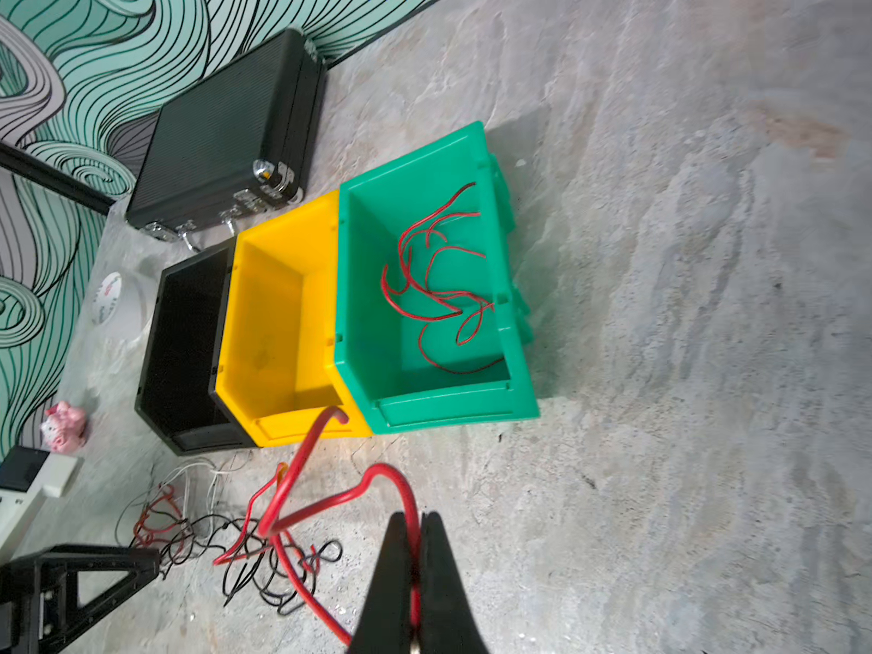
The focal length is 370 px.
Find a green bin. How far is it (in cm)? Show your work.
Position in the image: (407, 396)
Opposite edges: (413, 152), (441, 425)
Size in pixels = √((441 - 413)² + (425 - 152)²) = 274 px
True size ≈ 18.0 cm
Depth = focal length × true size / size in pixels = 370 × 18.0 / 274 = 24.3 cm
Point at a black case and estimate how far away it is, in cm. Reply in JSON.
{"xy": [233, 139], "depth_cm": 43.4}
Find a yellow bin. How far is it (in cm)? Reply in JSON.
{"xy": [277, 373], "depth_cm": 34.1}
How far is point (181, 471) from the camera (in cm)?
41.1
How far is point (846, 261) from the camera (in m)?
0.198
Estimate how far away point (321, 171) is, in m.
0.442
